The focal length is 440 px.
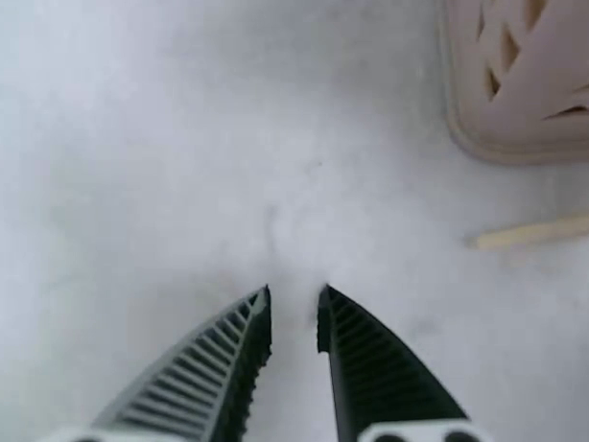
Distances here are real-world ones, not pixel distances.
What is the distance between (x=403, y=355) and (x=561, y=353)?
8.6 centimetres

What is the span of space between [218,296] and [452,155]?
0.328 ft

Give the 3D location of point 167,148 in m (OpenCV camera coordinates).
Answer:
(-0.049, -0.028, 0.168)

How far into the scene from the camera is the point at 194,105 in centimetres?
16.7

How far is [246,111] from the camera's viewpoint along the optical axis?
0.165 m

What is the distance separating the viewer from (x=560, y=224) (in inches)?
6.06

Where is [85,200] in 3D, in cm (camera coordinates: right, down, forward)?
(-8.2, -0.8, 17.1)

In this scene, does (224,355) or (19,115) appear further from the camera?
(19,115)

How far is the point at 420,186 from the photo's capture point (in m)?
0.160

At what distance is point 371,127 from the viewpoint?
161 millimetres

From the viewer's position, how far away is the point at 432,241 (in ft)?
0.521

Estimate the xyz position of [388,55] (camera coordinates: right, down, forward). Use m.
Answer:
(0.035, -0.061, 0.161)

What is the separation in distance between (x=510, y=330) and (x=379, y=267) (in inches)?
1.95

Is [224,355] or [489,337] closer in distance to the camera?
[224,355]

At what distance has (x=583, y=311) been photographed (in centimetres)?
15.3

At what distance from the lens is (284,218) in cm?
16.3

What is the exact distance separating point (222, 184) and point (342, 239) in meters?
0.050

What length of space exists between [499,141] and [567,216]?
1.39 inches

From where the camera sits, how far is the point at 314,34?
0.535 ft

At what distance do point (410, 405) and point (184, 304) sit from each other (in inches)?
3.88

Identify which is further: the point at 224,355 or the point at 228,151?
the point at 228,151
